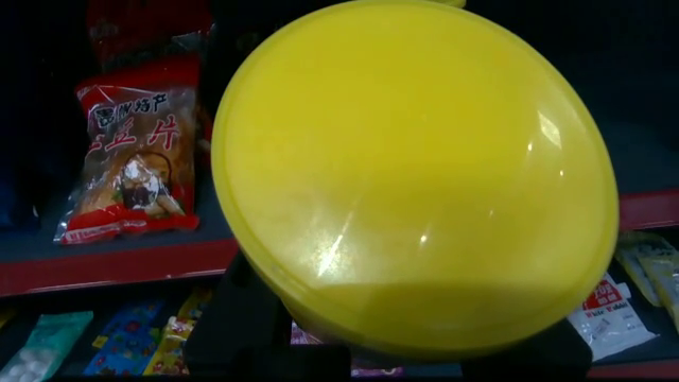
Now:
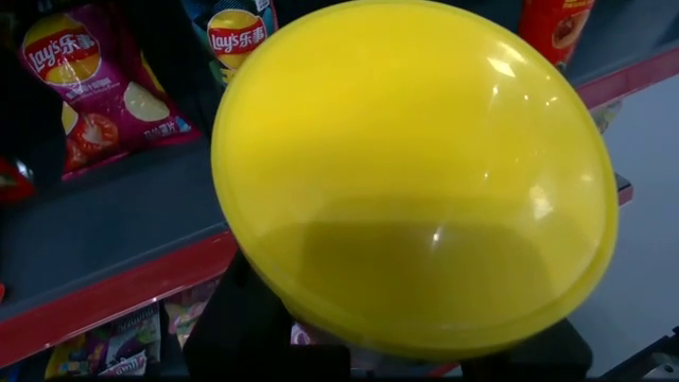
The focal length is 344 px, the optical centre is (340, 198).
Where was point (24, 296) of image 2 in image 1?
[209, 230]
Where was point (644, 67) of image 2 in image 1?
out of view
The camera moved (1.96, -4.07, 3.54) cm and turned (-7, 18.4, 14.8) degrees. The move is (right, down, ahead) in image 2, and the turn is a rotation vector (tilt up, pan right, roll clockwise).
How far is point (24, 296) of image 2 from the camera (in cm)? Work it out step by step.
Same point in image 1: (209, 230)
Lens distortion: small
Without the rotation = (209, 230) rotated by (7, -18.4, -14.8) degrees = (73, 245)
Shift in y = 245 - 296 = -51 px
Pixels from centre = 245 - 198 = 47 px
Depth = (focal length * move down - pixels from centre * move ahead) / shift = (344 * (-4.07) - 47 * 3.54) / (-51) = (-1400.08 - 166.38) / (-51) = -1566.46 / (-51) = 30.7 cm
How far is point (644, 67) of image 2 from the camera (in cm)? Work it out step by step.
Same point in image 1: out of view, so can't triangulate
Depth: about 45.8 cm
